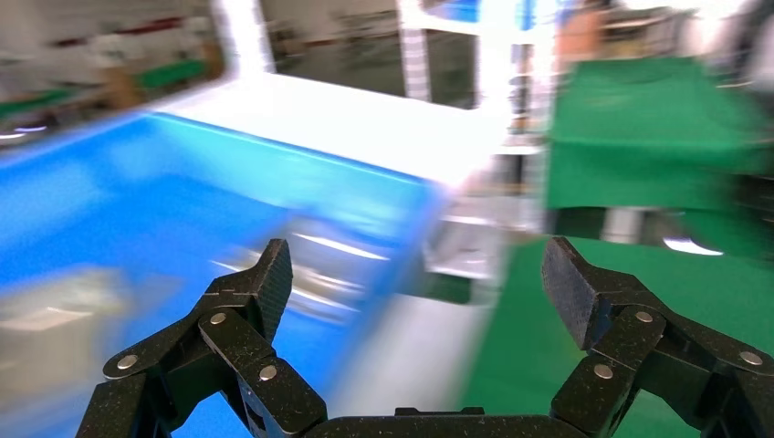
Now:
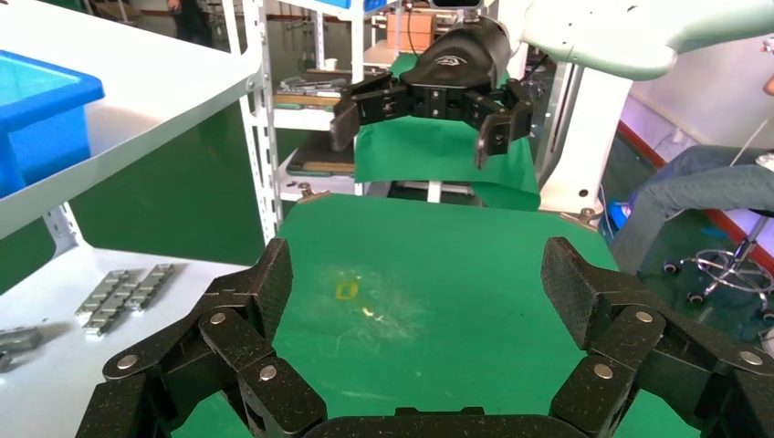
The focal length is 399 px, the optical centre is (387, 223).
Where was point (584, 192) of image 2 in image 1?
out of view
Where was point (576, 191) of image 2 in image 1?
out of view
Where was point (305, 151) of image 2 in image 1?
hidden
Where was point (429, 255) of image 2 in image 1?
hidden
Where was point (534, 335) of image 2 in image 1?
out of view
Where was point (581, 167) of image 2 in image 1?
out of view
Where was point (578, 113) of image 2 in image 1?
out of view
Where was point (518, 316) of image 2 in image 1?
out of view
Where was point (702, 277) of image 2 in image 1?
out of view
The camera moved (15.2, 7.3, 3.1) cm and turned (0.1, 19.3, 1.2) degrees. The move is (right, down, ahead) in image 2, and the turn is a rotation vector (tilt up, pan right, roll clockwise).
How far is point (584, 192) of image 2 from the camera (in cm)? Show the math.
In image 1: out of view, so can't triangulate
Depth by eye ≈ 205.2 cm
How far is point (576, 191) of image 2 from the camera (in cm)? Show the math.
In image 1: out of view, so can't triangulate
Depth by eye ≈ 205.4 cm
